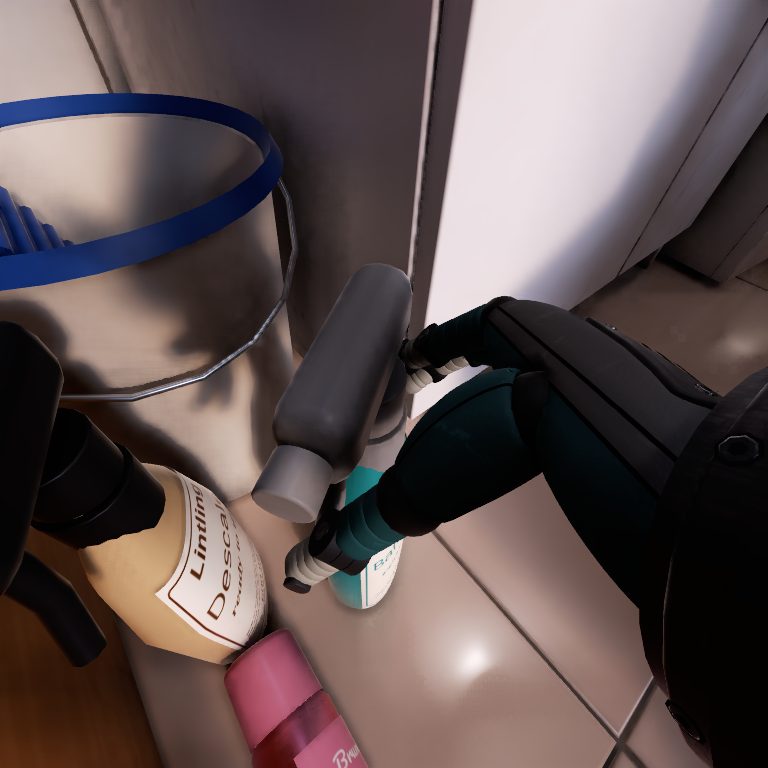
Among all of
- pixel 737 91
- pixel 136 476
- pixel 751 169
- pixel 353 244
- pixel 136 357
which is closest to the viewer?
pixel 136 476

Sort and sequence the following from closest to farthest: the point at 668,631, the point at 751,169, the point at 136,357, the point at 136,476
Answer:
the point at 668,631, the point at 136,476, the point at 136,357, the point at 751,169

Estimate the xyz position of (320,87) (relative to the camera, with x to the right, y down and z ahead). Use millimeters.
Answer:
(-34, -159, 203)

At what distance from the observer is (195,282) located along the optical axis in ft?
0.599

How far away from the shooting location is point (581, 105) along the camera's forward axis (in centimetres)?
20.0

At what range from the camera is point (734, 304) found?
0.564 meters

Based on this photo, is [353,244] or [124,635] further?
[124,635]

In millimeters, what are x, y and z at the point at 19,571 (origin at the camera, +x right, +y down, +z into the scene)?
(-93, 48, 97)

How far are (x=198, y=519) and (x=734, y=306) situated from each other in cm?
73.9

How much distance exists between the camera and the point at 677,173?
1.219 feet

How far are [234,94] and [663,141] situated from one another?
0.333m

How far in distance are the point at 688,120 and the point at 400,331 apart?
36.0 centimetres

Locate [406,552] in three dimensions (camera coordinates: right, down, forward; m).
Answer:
(0.019, 0.144, 0.323)

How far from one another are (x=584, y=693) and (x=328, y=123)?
1.336ft

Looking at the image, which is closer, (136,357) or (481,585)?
(136,357)

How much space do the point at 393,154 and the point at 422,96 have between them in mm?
31

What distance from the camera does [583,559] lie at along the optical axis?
0.324 meters

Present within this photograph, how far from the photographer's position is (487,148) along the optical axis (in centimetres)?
17.3

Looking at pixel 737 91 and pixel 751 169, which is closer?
pixel 737 91

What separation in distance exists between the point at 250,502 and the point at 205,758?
0.168 m

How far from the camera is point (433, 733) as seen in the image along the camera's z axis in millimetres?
251

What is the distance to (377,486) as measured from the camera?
0.098 meters

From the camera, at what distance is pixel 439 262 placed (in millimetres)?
204
